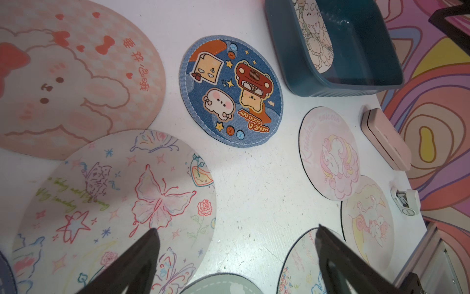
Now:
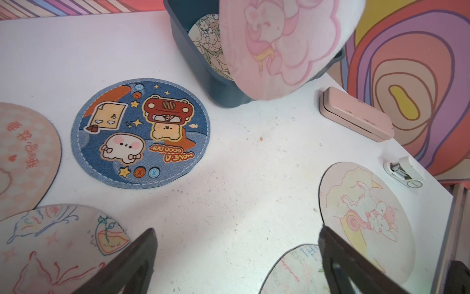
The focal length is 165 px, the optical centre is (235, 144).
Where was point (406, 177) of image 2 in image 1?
[404, 205]
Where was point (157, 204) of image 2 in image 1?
[233, 159]
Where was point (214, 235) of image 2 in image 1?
[269, 198]
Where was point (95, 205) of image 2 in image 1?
[189, 143]
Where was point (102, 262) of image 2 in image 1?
[194, 190]
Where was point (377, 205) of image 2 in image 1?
[378, 218]
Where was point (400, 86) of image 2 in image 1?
[431, 130]
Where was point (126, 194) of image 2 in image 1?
[212, 142]
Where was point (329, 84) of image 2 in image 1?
[376, 105]
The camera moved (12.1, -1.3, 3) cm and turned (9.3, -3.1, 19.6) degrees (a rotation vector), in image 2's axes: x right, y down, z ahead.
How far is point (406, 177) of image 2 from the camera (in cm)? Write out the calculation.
Same point in image 1: (404, 205)
Lens distortion: small
With the camera's turn undone = (404, 205) rotated by (-9.3, 3.1, -19.6) degrees = (449, 171)
Shift in x = 449 - 406 = 43 px
Pixels from centre = 449 - 235 = 214 px
Depth = (focal length * move right - pixels from centre * move ahead) / shift = (165 * 12.1 - 214 * 3) / 43 = (1996.5 - 642) / 43 = 1354.5 / 43 = 31.5 cm
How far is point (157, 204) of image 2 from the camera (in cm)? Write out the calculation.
Same point in image 1: (233, 159)
Lens distortion: small
With the camera's turn undone = (233, 159) rotated by (-9.3, 3.1, -19.6) degrees = (252, 184)
Shift in x = 252 - 157 = 95 px
Pixels from centre = 252 - 235 = 17 px
Depth = (focal length * move right - pixels from centre * move ahead) / shift = (165 * 12.1 - 17 * 3) / 95 = (1996.5 - 51) / 95 = 1945.5 / 95 = 20.5 cm
